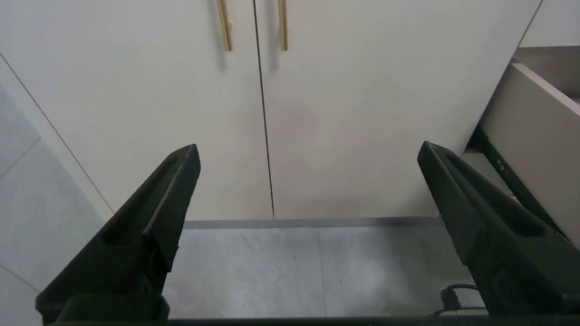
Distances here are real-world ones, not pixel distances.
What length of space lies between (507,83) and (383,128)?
215 millimetres

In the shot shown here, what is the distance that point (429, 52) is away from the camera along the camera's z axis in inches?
18.25

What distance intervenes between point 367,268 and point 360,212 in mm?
149

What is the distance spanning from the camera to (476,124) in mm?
562

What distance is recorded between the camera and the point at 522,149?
0.481 m

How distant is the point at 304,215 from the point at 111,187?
17.36 inches

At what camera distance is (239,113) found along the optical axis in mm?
533

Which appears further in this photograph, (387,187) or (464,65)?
(387,187)

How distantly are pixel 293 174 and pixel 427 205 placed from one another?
1.143 ft

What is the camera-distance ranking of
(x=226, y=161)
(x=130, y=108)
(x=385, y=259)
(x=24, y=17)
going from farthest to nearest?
(x=385, y=259)
(x=226, y=161)
(x=130, y=108)
(x=24, y=17)

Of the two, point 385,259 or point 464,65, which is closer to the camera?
point 464,65

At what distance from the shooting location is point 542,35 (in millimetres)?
450

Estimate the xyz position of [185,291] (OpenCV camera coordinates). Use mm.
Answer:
(-250, 306, 725)

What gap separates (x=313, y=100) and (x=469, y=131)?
0.318 meters

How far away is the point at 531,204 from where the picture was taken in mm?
469

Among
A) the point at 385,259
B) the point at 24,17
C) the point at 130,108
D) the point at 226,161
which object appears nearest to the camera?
the point at 24,17

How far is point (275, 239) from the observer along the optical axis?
82.1 cm

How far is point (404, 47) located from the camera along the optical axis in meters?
0.457

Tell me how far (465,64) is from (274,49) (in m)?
0.310

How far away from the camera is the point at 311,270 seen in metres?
0.755

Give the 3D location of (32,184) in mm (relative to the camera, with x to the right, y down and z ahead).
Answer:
(-468, 34, 543)

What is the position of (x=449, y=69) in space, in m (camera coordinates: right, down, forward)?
(0.264, -0.159, 0.484)

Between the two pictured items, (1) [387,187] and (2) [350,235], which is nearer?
(1) [387,187]
